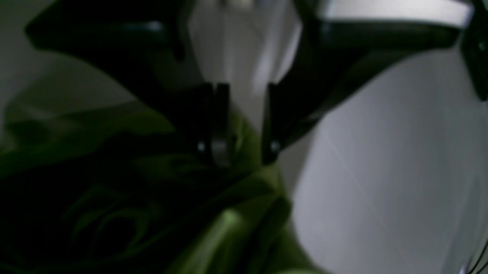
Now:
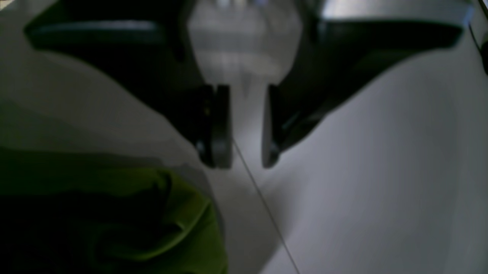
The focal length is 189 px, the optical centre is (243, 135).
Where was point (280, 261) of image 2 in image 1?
[330, 159]
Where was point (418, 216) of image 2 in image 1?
[417, 115]
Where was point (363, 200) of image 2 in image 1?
[376, 106]
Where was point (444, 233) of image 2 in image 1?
[439, 129]
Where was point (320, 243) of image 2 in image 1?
[355, 143]
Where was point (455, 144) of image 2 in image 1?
[426, 57]
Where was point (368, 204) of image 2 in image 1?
[380, 109]
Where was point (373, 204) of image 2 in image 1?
[384, 109]
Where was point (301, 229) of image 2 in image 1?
[339, 134]
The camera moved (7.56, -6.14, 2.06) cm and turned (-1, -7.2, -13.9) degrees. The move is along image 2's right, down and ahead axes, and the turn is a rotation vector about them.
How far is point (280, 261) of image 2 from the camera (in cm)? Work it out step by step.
In image 1: (330, 159)
Lens distortion: too large to triangulate
Depth ~ 17.4 cm
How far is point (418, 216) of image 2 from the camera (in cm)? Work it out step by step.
In image 1: (417, 115)
Lens distortion: too large to triangulate
Depth ~ 22.9 cm
